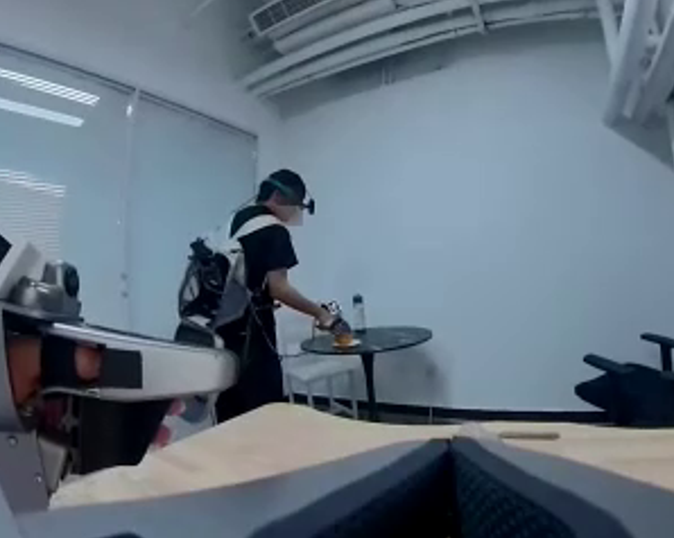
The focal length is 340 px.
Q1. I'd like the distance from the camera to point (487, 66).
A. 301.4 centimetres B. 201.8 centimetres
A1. B

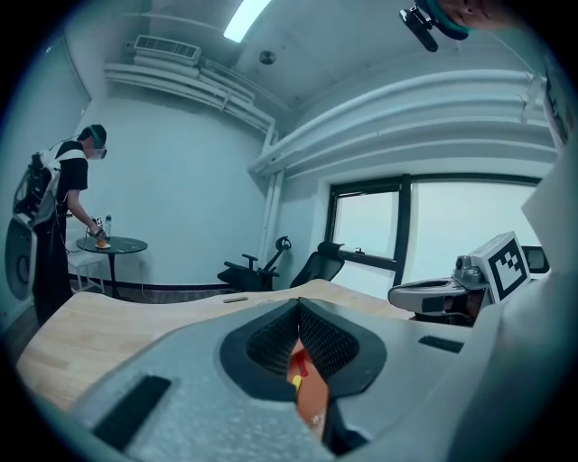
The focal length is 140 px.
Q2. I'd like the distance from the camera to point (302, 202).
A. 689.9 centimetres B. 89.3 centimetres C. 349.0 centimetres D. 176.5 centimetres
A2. D

